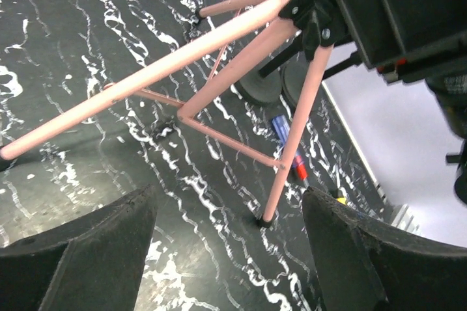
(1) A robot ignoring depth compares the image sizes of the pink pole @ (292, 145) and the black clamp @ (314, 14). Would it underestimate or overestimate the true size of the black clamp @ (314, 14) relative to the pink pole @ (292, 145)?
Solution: overestimate
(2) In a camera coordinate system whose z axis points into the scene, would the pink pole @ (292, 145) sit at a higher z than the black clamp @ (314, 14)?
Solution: yes
